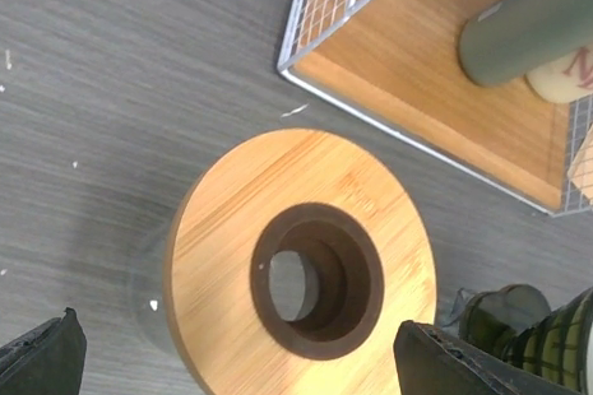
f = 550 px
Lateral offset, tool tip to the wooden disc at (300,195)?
2.1 centimetres to the right
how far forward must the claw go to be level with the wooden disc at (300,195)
7.5 centimetres
